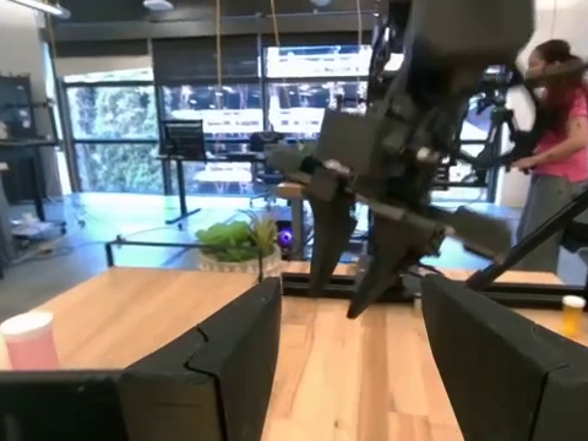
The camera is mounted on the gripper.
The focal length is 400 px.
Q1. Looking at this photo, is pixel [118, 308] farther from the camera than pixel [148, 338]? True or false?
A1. True.

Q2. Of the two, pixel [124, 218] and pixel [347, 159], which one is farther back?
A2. Pixel [124, 218].

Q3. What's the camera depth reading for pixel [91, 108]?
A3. Approx. 182.5 inches.

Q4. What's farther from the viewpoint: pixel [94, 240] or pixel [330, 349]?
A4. Pixel [94, 240].

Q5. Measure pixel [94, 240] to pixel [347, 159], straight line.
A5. Approx. 152.7 inches.

